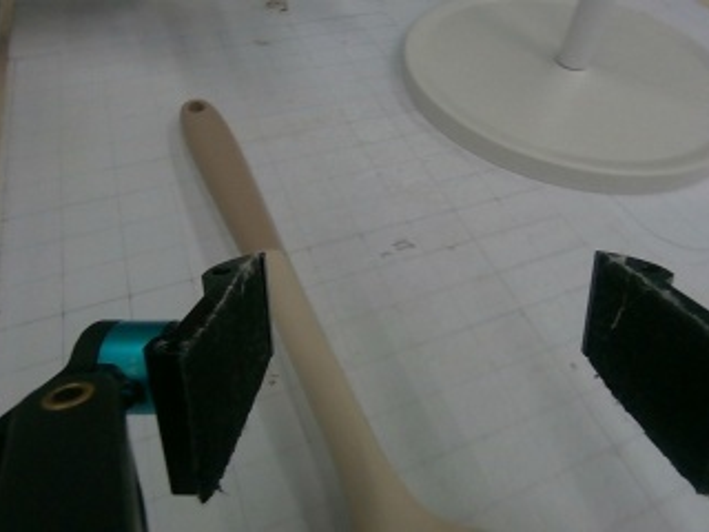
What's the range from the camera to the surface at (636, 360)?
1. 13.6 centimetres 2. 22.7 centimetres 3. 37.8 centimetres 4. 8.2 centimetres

4. 8.2 centimetres

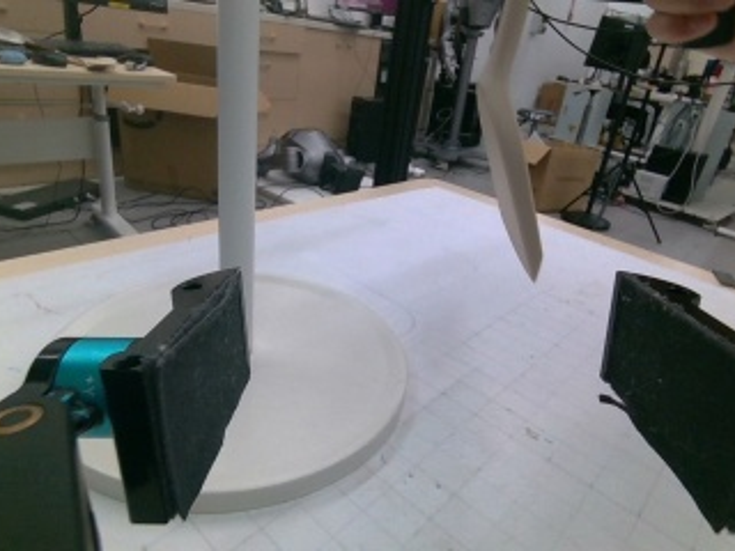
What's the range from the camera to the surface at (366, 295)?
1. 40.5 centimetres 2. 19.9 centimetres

1. 40.5 centimetres

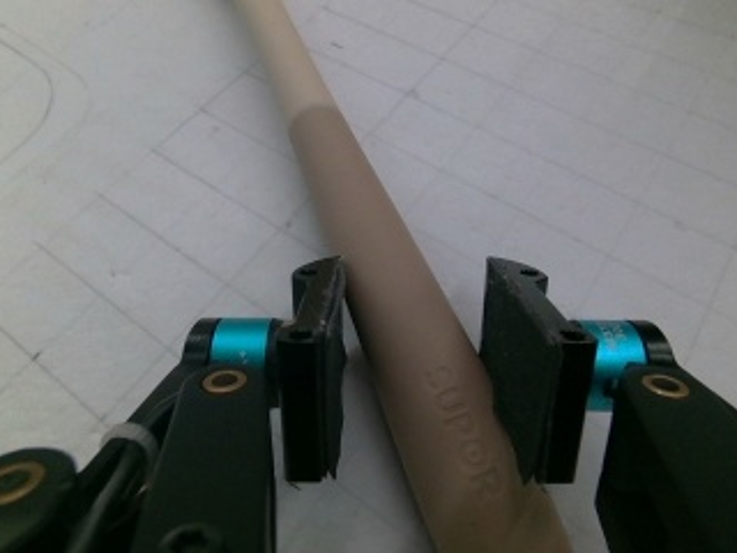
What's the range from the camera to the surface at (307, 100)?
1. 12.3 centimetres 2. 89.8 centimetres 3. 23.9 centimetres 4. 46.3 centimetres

1. 12.3 centimetres

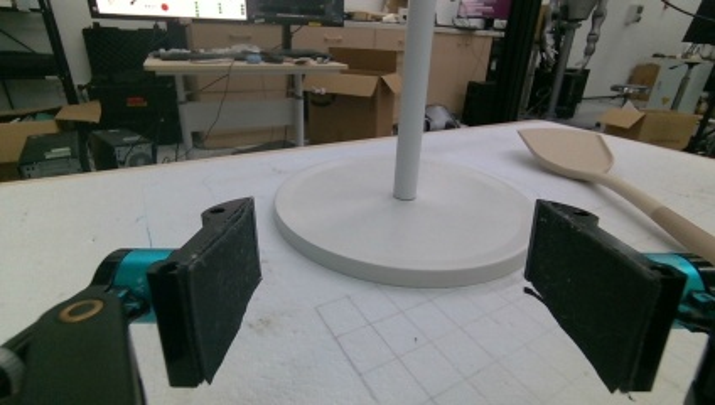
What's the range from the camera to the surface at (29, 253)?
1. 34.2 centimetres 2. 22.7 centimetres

2. 22.7 centimetres

